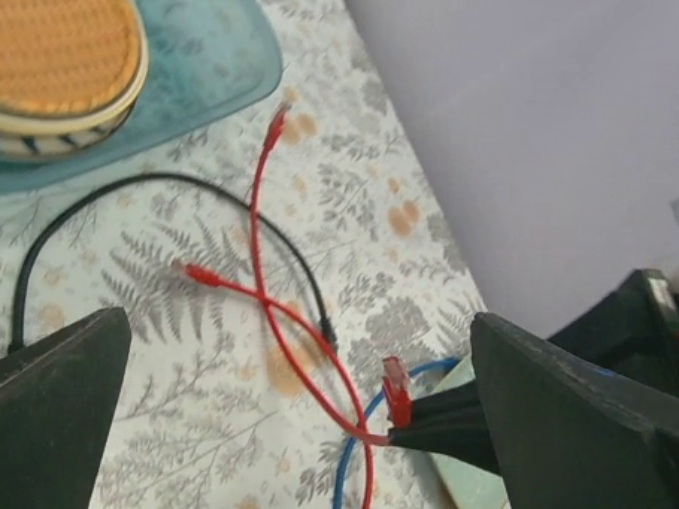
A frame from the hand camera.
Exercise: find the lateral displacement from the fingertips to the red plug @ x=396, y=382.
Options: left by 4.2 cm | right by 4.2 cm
right by 4.2 cm
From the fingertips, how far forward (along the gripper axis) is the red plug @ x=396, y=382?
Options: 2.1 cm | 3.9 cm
3.9 cm
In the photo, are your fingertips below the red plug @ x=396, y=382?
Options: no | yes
no
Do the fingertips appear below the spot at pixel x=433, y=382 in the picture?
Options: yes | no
no
